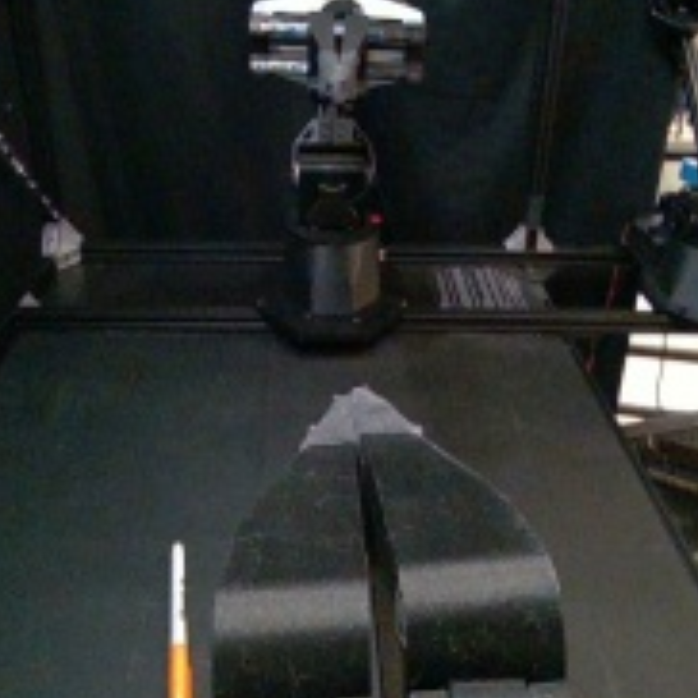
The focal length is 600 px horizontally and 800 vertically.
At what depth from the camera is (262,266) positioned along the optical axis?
97.1cm

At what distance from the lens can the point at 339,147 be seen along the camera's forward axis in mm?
761

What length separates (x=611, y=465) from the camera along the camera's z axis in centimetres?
65.5

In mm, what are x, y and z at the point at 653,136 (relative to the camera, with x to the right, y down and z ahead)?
(480, -251, 942)

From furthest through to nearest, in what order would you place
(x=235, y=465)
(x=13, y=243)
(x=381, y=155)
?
(x=381, y=155)
(x=13, y=243)
(x=235, y=465)

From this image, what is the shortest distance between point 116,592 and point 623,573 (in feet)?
1.48

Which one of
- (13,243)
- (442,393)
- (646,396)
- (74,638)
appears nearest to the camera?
(74,638)

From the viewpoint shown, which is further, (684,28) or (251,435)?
(684,28)

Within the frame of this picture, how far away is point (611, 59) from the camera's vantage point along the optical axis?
90.0 centimetres

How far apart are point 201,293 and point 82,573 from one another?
16.78 inches

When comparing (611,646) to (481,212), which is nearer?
(611,646)

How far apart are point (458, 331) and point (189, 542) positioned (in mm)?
440

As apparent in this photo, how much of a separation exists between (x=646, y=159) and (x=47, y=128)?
0.94m

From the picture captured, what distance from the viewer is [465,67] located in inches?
35.31

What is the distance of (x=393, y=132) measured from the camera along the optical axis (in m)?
0.94

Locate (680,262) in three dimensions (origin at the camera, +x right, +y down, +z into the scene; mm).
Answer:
(469, -92, 851)

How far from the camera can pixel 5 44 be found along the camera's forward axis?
0.82 m

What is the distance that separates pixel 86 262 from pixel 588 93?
81.6cm

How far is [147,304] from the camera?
34.28 inches

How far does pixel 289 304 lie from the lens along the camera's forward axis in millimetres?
828

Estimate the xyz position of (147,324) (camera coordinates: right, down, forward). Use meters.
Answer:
(-0.277, -0.026, 0.820)

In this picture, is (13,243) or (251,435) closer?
(251,435)

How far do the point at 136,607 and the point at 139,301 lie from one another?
0.45 metres
